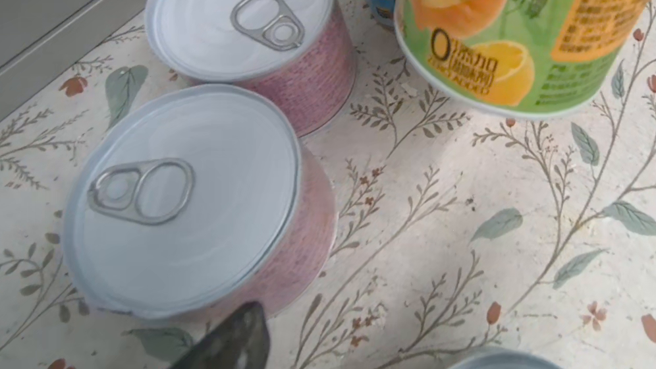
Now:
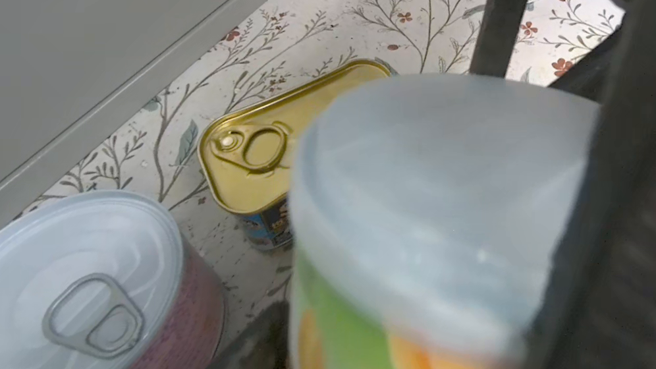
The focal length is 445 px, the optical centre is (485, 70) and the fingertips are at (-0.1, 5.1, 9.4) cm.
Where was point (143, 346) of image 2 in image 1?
[304, 50]
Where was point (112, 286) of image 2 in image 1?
[280, 3]
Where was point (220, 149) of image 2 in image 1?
out of view
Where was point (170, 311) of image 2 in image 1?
[323, 30]
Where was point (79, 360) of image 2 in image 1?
[257, 47]
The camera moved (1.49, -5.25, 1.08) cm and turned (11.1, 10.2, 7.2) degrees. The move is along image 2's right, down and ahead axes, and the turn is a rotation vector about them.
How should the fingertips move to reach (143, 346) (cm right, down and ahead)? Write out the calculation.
Same point in image 1: (304, 50)
Lens distortion: small, but non-square pixels can throw off triangulation
Estimated depth ≈ 15.2 cm
Right of the camera ≈ -11.7 cm
Down from the camera ≈ 8.8 cm
From the fingertips = (right, down, depth) - fingertips = (-11.7, 8.8, 15.2) - (-0.1, 5.1, 9.4) = (-11.6, 3.7, 5.8) cm
Would the fingertips close on that exact spot? no
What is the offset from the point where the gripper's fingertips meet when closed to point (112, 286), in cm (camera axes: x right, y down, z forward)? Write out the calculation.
Same point in image 1: (280, 3)
Lens distortion: small, but non-square pixels can throw off triangulation
Estimated depth ≈ 16.2 cm
Right of the camera ≈ -13.7 cm
Down from the camera ≈ 7.4 cm
From the fingertips = (right, down, depth) - fingertips = (-13.7, 7.4, 16.2) - (-0.1, 5.1, 9.4) = (-13.6, 2.3, 6.8) cm
Would the fingertips close on that exact spot? no
